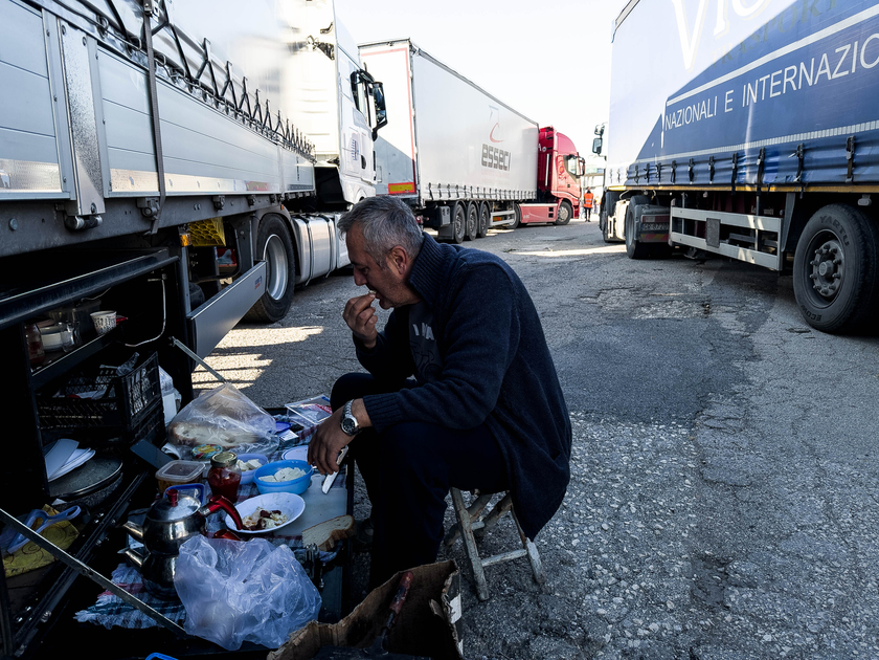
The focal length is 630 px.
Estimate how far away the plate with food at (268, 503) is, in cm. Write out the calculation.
Endpoints: (226, 525), (304, 500)
Actual size ≈ 31.5 cm
Apparent size = √((304 - 226)² + (525 - 500)²) = 82 px
Depth = focal length × actual size / apparent size = 630 × 31.5 / 82 = 242.0 cm
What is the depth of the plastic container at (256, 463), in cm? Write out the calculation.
Endpoints: (249, 453), (249, 483)
Actual size ≈ 14.0 cm
Apparent size = 483 - 453 = 30 px
Depth = focal length × actual size / apparent size = 630 × 14.0 / 30 = 294.0 cm
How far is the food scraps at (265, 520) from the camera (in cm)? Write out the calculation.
Endpoints: (243, 524), (287, 515)
Actual size ≈ 16.7 cm
Apparent size = √((287 - 243)² + (524 - 515)²) = 45 px
Depth = focal length × actual size / apparent size = 630 × 16.7 / 45 = 233.8 cm
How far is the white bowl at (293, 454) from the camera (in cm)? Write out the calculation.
Endpoints: (282, 453), (307, 455)
Actual size ≈ 11.8 cm
Apparent size = √((307 - 282)² + (455 - 453)²) = 25 px
Depth = focal length × actual size / apparent size = 630 × 11.8 / 25 = 297.4 cm
